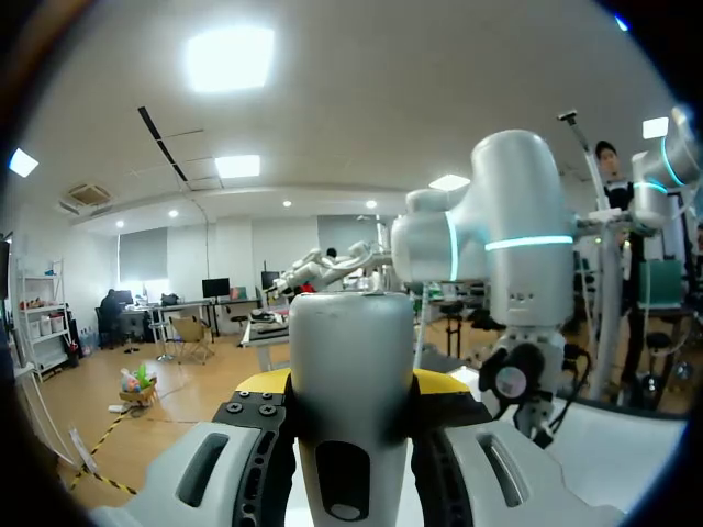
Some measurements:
Q: how far is it the probe located at (352,331) to the surface at (250,295)
Report lengths in cm.
A: 484 centimetres
Q: What is the depth value of the probe located at (352,331)? Report lengths in cm.
A: 7 centimetres
Q: depth from camera for the surface at (259,92)
Report lengths in cm.
A: 140 centimetres
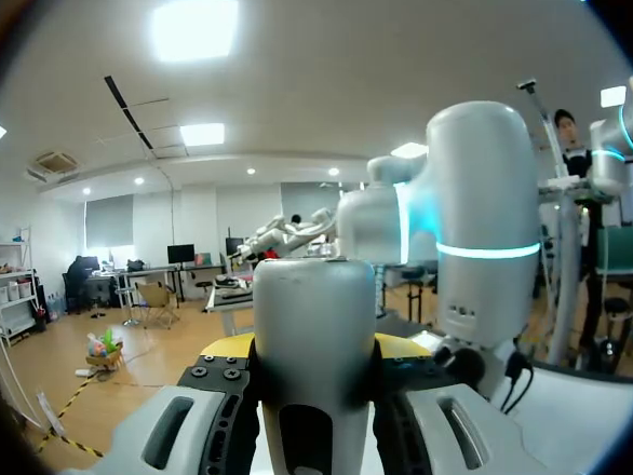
Q: how far is it the surface at (147,271) to the surface at (442,203)
Report lengths in cm.
A: 482 centimetres
Q: What is the depth value of the surface at (442,203)? Report lengths in cm.
A: 15 centimetres
Q: depth from camera for the surface at (250,84)
Report lengths in cm.
A: 184 centimetres
